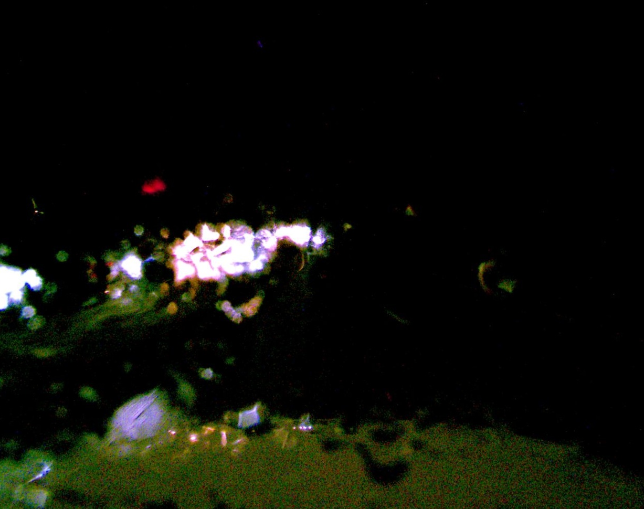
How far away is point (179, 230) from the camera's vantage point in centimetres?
1034

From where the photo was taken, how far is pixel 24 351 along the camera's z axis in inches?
242

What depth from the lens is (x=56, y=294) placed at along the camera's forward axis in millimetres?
10420

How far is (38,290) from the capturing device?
969 centimetres

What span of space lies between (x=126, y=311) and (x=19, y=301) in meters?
1.90

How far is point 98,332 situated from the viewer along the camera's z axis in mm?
7387

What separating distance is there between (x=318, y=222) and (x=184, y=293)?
180 ft

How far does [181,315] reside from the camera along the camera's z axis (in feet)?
29.9

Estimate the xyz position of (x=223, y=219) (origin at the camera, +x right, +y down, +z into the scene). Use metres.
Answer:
(-2.09, -0.75, 10.57)

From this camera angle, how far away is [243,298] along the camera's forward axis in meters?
12.1

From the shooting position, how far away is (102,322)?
8.31m

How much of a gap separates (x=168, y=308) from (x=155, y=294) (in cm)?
280

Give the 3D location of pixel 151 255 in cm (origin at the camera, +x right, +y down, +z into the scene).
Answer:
(-550, 1, 1633)

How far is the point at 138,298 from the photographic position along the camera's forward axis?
38.5 feet

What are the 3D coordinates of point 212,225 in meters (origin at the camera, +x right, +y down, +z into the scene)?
(-2.30, -0.59, 10.49)
